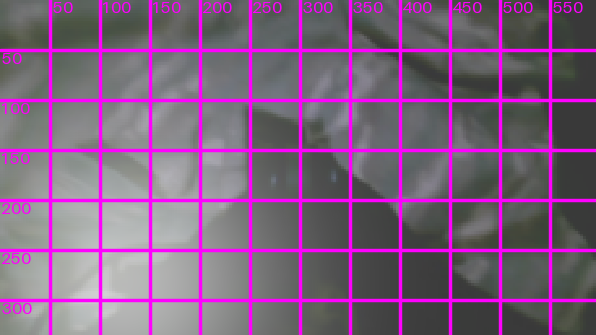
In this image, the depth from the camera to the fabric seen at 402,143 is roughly 187 mm.
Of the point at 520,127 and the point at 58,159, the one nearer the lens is the point at 58,159.
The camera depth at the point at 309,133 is 177 mm.
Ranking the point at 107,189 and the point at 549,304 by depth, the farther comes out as the point at 549,304.
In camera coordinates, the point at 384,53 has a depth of 191 mm.
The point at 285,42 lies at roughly 182 mm from the camera.
